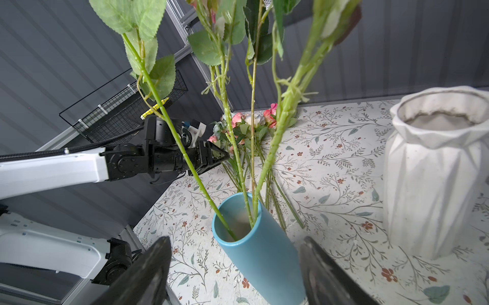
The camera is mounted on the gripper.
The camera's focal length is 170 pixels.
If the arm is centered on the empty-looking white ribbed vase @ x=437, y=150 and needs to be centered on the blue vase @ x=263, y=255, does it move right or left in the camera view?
left
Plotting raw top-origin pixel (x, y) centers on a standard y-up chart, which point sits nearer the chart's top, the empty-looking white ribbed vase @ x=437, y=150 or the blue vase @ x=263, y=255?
the blue vase
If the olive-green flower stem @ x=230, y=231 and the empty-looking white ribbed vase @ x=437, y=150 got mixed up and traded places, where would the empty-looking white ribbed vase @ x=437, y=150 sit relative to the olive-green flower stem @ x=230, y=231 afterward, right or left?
left
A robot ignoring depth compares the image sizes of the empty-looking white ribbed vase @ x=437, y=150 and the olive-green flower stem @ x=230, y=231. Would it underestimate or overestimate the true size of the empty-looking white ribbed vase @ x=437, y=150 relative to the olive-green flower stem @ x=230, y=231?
overestimate
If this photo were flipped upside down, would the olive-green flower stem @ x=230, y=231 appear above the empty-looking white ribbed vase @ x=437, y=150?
yes
